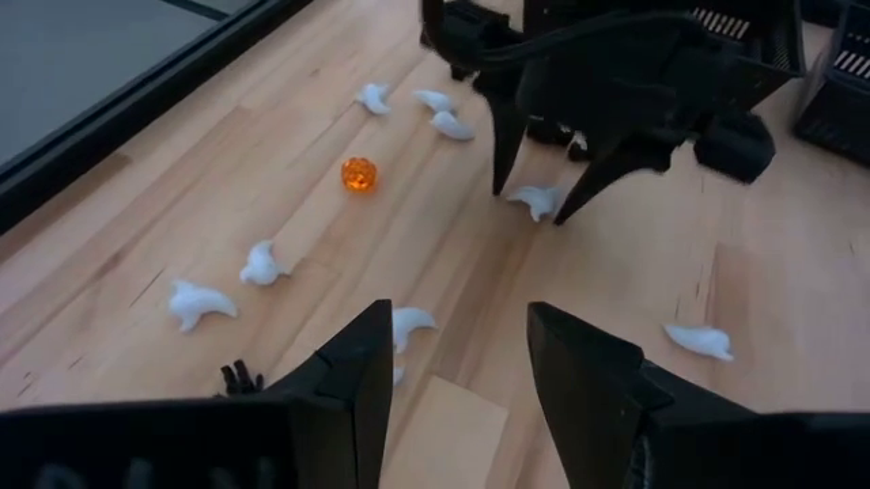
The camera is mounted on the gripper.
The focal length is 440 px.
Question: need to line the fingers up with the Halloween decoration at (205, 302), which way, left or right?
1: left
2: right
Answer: 1

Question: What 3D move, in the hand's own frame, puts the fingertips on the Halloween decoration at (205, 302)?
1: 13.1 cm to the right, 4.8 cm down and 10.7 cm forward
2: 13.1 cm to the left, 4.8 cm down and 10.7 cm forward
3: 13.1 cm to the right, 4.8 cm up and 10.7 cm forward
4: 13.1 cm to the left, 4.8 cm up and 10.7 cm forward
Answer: 2

